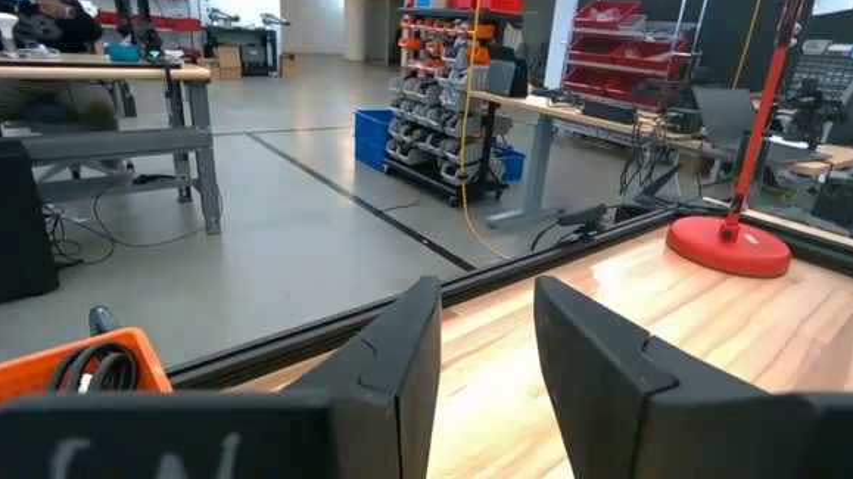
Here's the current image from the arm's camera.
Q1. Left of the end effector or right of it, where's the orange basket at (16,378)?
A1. For the orange basket at (16,378), it's left.

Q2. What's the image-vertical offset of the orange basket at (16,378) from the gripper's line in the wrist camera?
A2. Approximately 10.2 centimeters down.

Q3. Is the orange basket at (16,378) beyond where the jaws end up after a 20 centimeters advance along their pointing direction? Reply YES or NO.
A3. NO

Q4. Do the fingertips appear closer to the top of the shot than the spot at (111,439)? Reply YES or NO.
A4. YES.

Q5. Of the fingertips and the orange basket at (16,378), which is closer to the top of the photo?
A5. The fingertips are closer to the top edge than the orange basket at (16,378).

